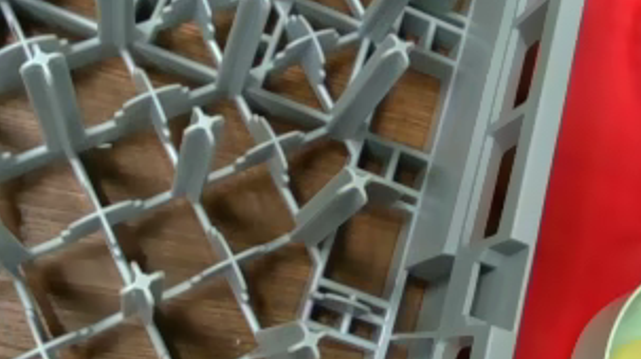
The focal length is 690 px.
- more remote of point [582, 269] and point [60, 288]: Point [582, 269].
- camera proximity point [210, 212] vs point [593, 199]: Point [210, 212].
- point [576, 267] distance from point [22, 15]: 28.2cm.
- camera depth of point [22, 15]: 29.8cm.
